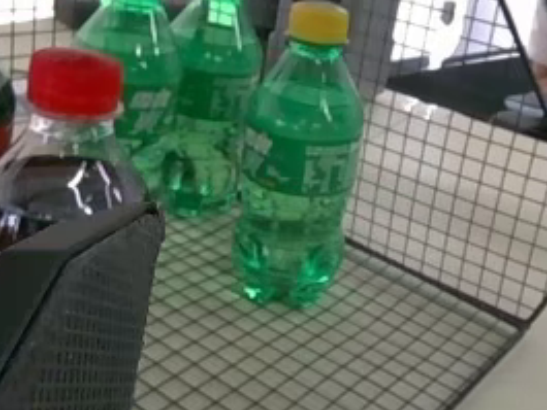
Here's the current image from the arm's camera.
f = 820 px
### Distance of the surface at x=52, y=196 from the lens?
10.9 inches

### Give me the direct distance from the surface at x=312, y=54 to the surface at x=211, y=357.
6.0 inches

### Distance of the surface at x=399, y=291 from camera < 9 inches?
No

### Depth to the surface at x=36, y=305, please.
2.9 inches

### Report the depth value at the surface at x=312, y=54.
15.5 inches

